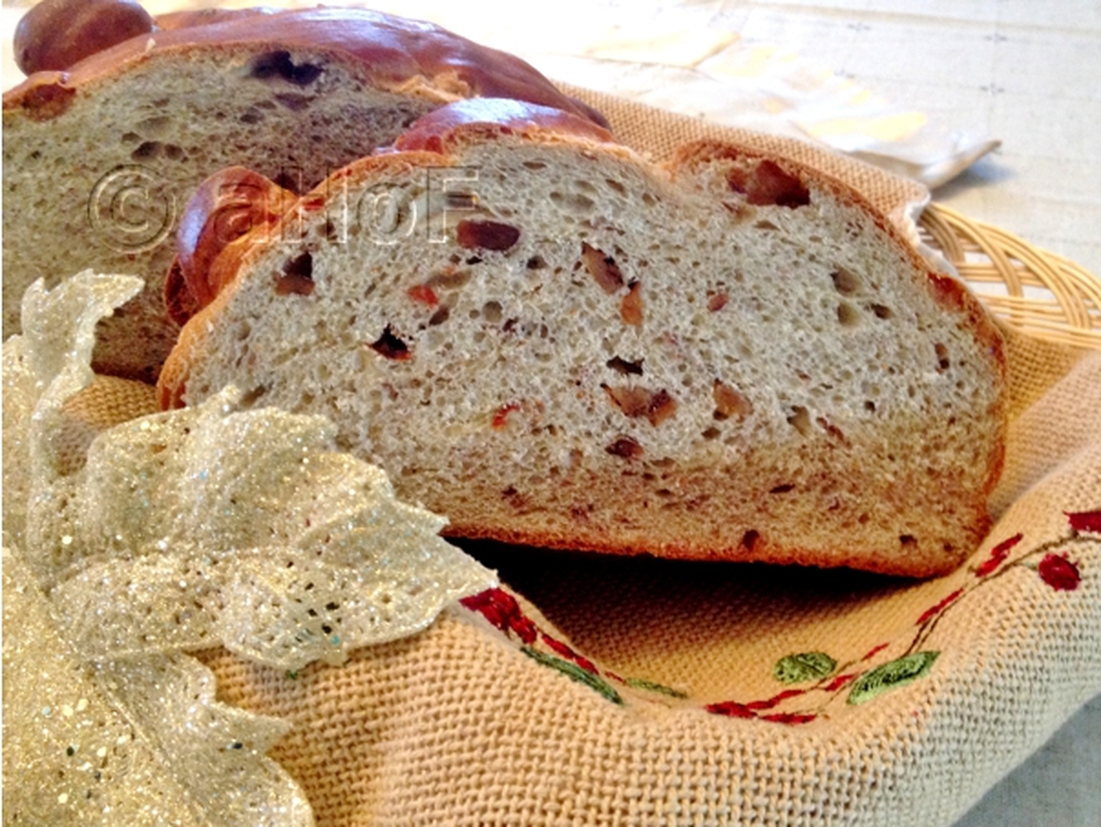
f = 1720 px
From the lens, the green embroidered leaf at column 576, row 674 is about 28.2 centimeters away.
The estimated length of the air hole in crumb at column 283, row 68 is 1.4 centimeters.
At full length, the green embroidered leaf at column 576, row 674 measures close to 1.9 centimeters.
The red embroidered flower at column 503, row 612 and the air hole in crumb at column 283, row 68 differ in depth, and the closer of them is the red embroidered flower.
